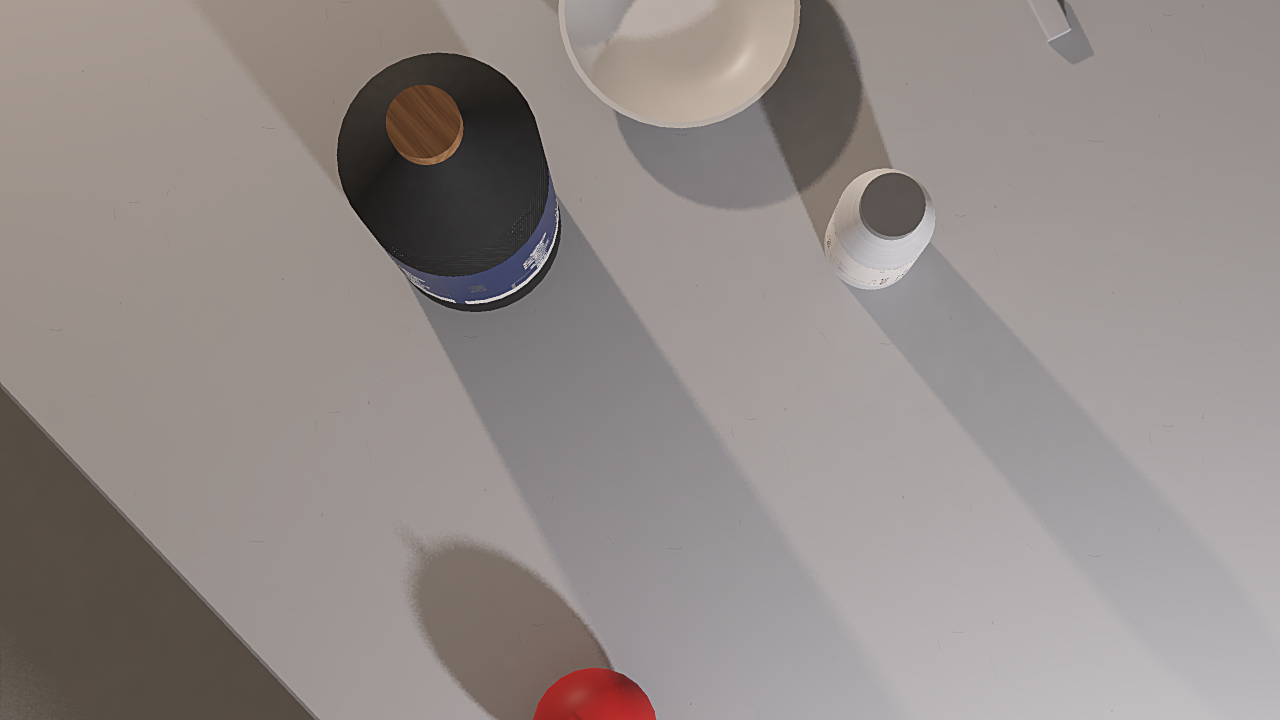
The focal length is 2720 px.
What's the camera depth reading for the bottle at pixel (452, 180)?
[a] 0.31 m
[b] 2.12 m
[c] 0.59 m
[d] 1.12 m
d
How far away does the spot at (750, 81) sit from the point where this was shot?
[a] 5.95 m
[b] 3.66 m
[c] 1.39 m
[d] 2.26 m
c
is the camera less than 2.4 m away from the spot at (439, 117)
[a] Yes
[b] No
a
What depth does the camera see the spot at (878, 670) at?
[a] 2.60 m
[b] 1.38 m
b
